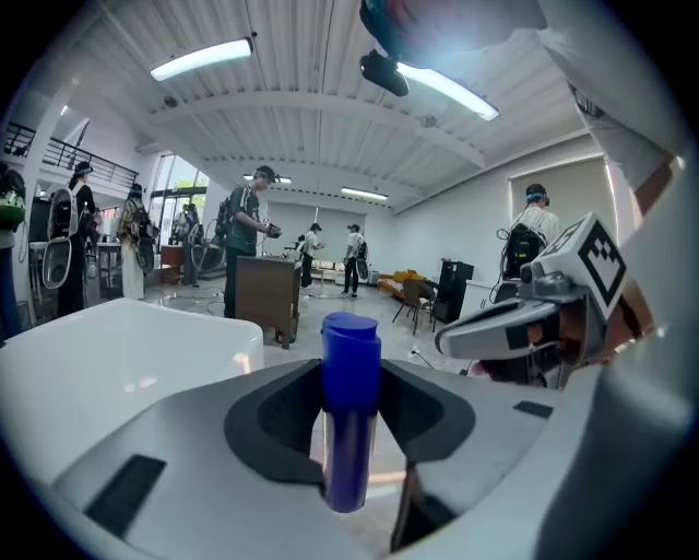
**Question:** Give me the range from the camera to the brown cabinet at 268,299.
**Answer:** 1.3m

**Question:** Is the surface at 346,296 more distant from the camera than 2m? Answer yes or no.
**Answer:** yes

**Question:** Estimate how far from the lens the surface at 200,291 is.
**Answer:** 2.5m

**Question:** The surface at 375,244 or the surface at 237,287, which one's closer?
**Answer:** the surface at 237,287

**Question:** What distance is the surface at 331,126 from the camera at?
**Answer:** 2.1m

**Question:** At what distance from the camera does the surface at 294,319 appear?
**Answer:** 1.5m

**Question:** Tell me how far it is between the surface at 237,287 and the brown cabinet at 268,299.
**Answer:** 0.3m

